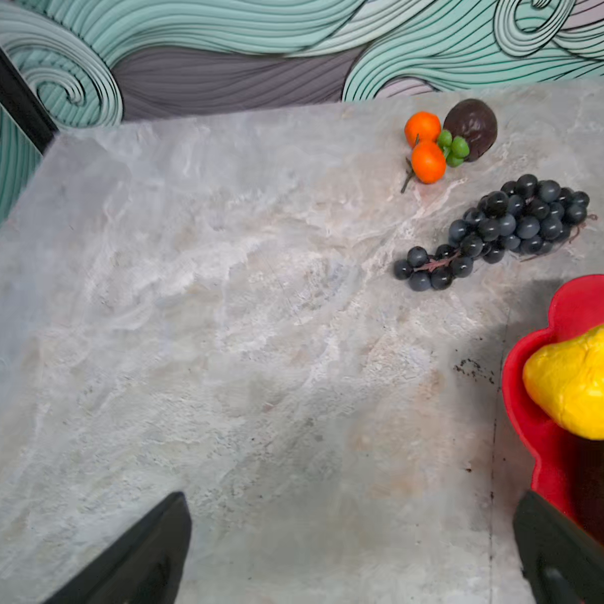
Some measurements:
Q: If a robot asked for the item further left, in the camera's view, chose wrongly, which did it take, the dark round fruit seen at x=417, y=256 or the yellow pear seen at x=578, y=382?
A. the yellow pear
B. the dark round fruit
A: A
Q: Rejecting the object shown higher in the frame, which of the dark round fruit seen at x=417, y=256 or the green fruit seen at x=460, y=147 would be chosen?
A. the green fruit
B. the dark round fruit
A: B
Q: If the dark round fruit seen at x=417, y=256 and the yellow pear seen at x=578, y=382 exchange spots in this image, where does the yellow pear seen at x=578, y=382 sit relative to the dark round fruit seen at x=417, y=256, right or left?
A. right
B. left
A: B
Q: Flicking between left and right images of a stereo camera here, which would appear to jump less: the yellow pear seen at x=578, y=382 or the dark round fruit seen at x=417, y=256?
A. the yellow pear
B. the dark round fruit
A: B
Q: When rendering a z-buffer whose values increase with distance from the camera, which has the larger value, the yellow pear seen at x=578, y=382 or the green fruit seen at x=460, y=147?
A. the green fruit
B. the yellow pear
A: A
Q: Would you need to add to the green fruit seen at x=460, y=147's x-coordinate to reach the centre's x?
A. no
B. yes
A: A
